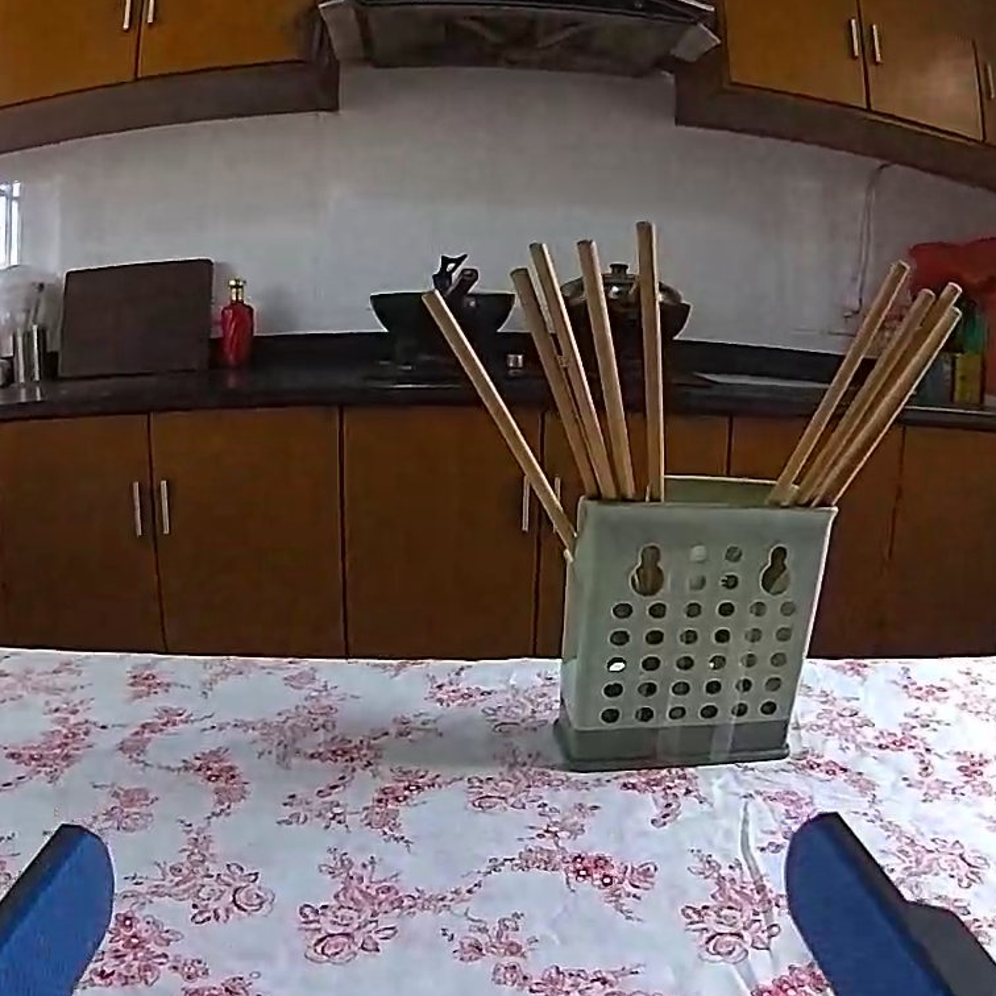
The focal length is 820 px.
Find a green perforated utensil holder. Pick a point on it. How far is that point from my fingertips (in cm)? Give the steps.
Where the fingertips would meet: pixel (450, 805), depth: about 13.1 cm
Green perforated utensil holder: pixel (691, 602), depth: about 38.7 cm
Forward = object depth - fingertip depth = 38.7 - 13.1 = 25.6 cm
Right of the fingertips: about 11.7 cm
Down from the fingertips: about -3.0 cm
Straight-line distance = sqrt(forward^2 + right^2 + down^2) = sqrt(25.6^2 + 11.7^2 + (-3.0)^2) = 28.3 cm
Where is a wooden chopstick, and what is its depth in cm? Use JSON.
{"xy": [522, 282], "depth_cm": 30.8}
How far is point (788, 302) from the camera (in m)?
1.983
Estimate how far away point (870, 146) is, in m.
1.759
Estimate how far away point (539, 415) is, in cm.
150.3
